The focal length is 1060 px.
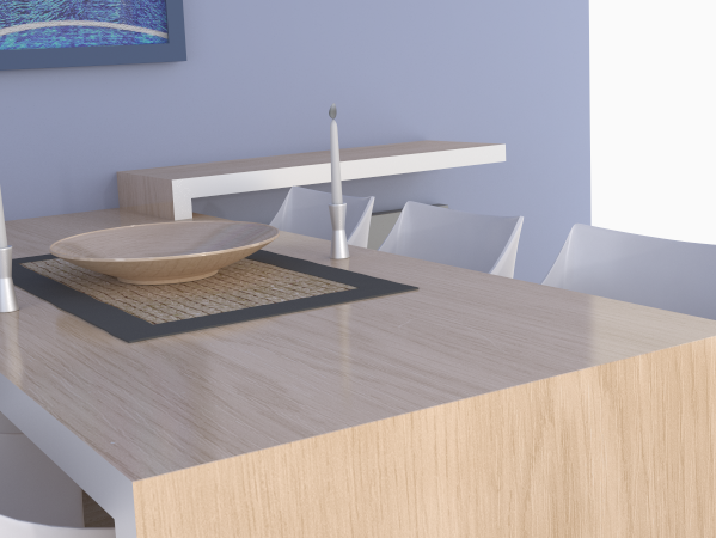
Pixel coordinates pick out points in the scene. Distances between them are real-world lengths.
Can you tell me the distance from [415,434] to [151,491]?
35 cm

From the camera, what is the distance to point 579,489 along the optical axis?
151 centimetres

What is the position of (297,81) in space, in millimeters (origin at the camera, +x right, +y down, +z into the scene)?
(-222, -681, 3838)

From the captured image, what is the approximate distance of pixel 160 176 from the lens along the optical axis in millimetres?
3252

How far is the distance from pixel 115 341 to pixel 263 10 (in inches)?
88.7

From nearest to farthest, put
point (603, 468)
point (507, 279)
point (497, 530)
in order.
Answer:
point (497, 530) < point (603, 468) < point (507, 279)

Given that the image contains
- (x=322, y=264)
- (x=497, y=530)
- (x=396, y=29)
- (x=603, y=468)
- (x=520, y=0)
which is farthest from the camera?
(x=520, y=0)

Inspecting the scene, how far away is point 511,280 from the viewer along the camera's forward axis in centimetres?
208

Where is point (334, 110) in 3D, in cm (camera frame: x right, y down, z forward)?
(-5, -35, 234)

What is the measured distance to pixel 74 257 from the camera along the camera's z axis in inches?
81.3

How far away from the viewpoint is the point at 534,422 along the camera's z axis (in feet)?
4.73

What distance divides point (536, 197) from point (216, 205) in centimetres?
150

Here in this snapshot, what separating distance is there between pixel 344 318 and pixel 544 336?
350 millimetres

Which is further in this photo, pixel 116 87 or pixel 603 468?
pixel 116 87

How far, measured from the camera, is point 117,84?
3461 millimetres

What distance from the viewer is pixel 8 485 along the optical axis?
1.66 metres

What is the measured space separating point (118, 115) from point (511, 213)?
178 centimetres

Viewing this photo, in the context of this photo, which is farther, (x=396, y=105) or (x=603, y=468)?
(x=396, y=105)

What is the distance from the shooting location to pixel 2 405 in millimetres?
1579

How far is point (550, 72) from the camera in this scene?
451 cm

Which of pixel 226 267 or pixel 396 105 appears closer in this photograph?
pixel 226 267

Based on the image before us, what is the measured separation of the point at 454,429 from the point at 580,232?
1.00 metres

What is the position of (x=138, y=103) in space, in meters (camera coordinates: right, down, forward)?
(-0.74, -0.56, 3.51)
